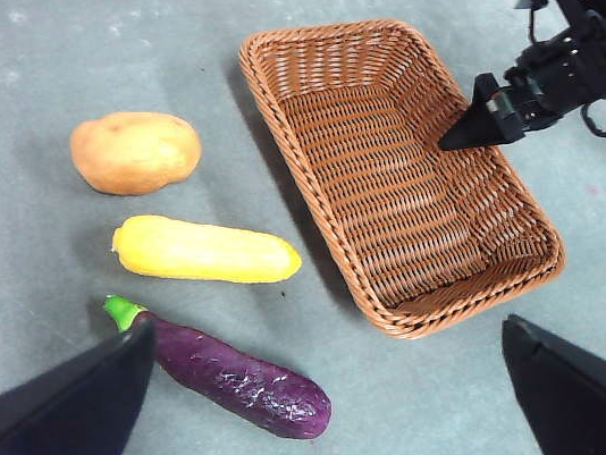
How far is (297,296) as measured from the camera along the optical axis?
41.4cm

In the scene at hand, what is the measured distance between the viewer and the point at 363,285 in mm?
363

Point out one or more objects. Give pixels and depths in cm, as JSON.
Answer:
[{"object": "potato", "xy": [135, 153], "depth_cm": 38.4}, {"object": "eggplant", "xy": [233, 371], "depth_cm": 33.5}, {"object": "corn cob", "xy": [205, 250], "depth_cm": 37.2}]

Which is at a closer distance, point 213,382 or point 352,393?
point 213,382

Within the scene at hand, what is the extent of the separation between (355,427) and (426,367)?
78 mm

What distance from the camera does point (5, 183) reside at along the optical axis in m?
0.406

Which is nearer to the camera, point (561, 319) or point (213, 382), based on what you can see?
point (213, 382)

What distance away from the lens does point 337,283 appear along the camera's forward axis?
0.430m

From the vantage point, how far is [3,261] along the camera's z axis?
376mm

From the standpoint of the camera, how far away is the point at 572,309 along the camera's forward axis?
46.9 centimetres

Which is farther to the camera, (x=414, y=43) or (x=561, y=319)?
(x=414, y=43)

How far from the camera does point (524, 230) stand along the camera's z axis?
43.8 centimetres

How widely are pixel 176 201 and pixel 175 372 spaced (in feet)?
0.491

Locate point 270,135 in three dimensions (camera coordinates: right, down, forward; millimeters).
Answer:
(-31, -88, 493)

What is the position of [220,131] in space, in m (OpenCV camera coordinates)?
(-0.076, -0.089, 0.480)

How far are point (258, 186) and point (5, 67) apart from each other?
0.780 feet

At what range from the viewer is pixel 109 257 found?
39.5cm

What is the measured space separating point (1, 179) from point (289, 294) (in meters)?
0.236
